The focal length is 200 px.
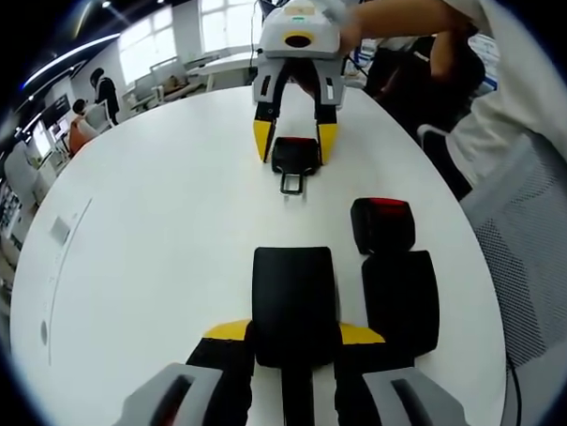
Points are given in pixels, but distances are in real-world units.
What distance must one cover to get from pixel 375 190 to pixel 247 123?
235 mm

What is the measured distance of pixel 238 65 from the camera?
4.818ft

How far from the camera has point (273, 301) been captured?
99mm

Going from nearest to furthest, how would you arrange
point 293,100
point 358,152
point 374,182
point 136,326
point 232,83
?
point 136,326 < point 374,182 < point 358,152 < point 293,100 < point 232,83

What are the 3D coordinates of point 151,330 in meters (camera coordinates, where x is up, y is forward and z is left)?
(-0.091, 0.112, 0.108)

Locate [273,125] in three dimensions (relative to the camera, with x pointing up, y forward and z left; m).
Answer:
(0.099, 0.208, 0.012)

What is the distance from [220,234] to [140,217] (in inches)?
4.53

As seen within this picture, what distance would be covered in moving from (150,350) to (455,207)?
354 millimetres

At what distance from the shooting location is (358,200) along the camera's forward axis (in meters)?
0.156

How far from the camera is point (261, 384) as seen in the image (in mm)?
93

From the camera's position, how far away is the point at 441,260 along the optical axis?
0.142m

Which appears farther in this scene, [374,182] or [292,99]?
[292,99]

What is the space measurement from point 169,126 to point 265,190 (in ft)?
1.095

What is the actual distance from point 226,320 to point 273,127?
196 mm

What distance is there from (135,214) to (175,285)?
12.1 centimetres

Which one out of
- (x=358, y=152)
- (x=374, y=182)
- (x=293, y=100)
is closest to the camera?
(x=374, y=182)

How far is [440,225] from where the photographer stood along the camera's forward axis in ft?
0.550

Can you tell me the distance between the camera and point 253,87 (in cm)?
19.3

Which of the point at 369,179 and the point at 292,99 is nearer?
the point at 369,179

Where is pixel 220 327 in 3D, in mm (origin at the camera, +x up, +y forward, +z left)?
(-58, 87, 33)

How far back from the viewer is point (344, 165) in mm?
228

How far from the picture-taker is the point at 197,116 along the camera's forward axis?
370 mm

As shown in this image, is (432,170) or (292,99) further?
(292,99)
